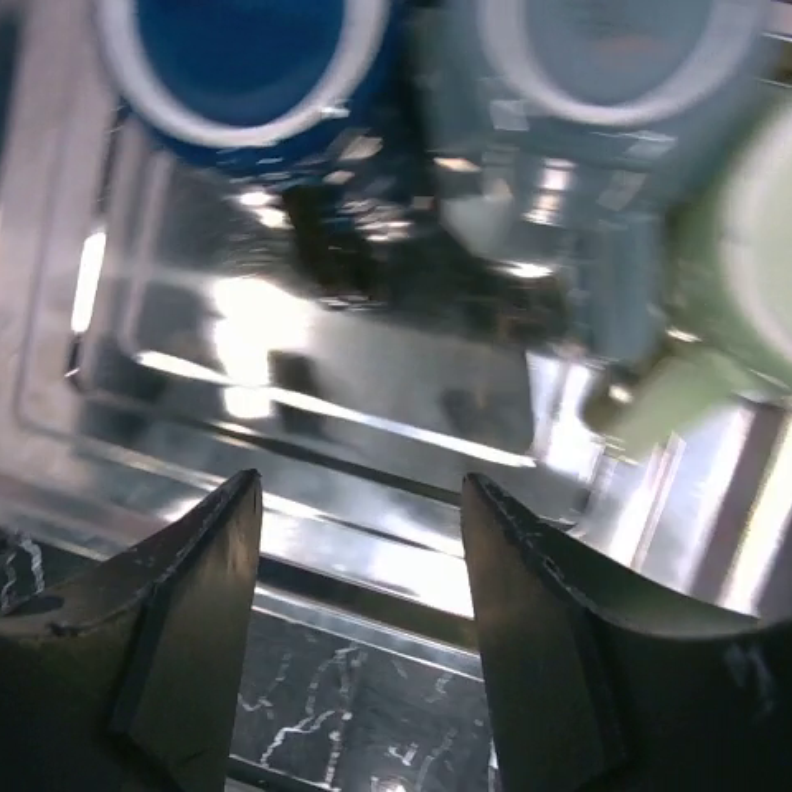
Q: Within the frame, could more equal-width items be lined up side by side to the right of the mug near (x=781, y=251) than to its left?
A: No
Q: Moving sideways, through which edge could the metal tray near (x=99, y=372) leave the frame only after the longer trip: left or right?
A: Right
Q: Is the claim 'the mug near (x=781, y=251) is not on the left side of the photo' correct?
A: Yes
